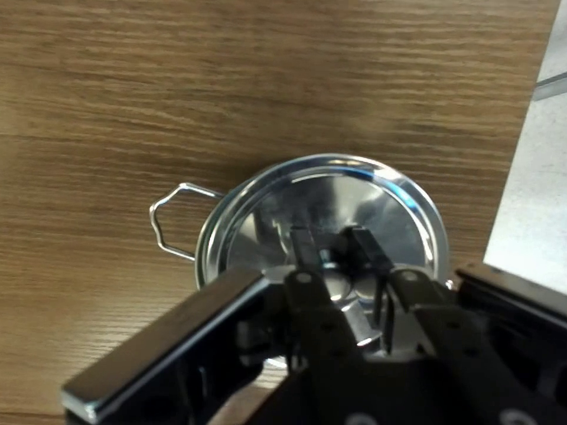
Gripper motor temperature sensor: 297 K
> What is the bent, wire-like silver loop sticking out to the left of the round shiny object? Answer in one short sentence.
It is a handle.
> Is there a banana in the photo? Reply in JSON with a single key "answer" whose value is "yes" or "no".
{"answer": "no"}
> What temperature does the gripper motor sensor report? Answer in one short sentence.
The gripper motor sensor reports 297 K.
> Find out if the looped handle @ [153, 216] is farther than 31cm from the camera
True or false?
false
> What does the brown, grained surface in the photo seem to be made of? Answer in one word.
Wood
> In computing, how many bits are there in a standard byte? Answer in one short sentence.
A standard byte has eight bits.
